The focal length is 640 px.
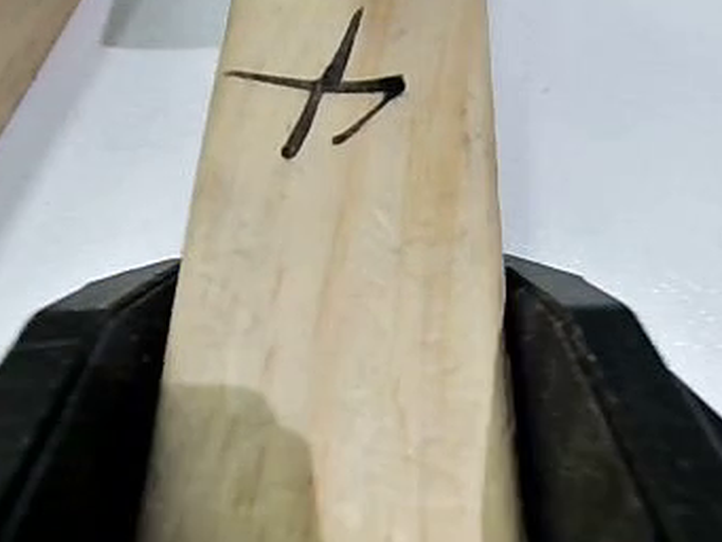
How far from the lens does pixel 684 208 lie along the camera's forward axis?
114 millimetres

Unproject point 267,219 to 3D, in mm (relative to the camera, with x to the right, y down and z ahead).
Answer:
(-12, -7, 84)

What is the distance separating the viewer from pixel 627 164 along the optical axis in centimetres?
11.7

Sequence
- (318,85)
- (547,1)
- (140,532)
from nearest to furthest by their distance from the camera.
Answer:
1. (140,532)
2. (318,85)
3. (547,1)

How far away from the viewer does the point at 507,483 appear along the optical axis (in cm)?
7.3

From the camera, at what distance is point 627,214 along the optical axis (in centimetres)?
11.3

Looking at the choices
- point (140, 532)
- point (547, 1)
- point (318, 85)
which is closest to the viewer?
point (140, 532)

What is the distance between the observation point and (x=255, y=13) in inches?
3.83

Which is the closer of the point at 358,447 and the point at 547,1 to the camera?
the point at 358,447

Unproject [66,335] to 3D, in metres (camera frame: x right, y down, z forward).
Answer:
(-0.031, 0.007, 0.065)

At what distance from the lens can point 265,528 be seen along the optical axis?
2.71 inches

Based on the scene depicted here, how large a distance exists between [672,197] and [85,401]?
0.100m

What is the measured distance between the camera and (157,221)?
10.9 cm

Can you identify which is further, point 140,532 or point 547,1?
point 547,1

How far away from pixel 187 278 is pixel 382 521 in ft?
0.121

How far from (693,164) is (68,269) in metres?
0.109

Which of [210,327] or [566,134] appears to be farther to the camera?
[566,134]

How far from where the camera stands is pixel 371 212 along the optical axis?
0.085 meters

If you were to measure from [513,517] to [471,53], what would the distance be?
63 mm

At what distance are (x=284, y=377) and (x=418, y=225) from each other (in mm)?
26

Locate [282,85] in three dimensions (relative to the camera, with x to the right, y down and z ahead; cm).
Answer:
(-1.1, -2.7, 9.2)

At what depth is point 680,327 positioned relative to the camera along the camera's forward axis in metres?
0.106
